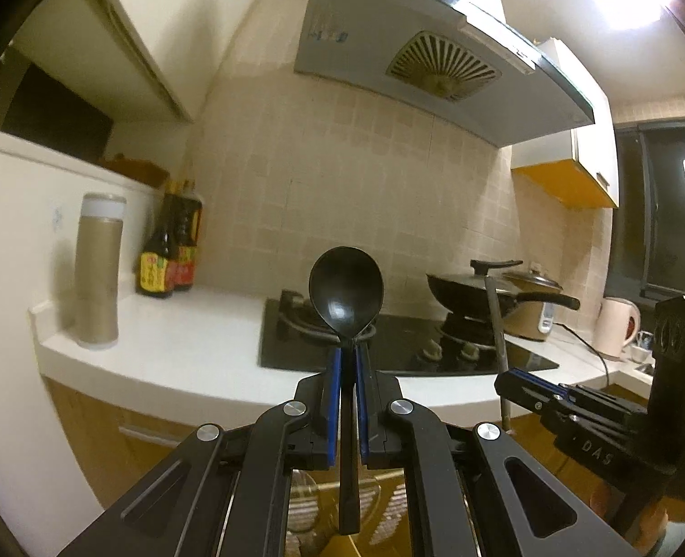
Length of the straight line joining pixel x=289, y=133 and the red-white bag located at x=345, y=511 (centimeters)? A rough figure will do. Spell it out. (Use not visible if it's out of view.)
not visible
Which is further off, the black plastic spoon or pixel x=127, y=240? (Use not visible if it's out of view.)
Pixel x=127, y=240.
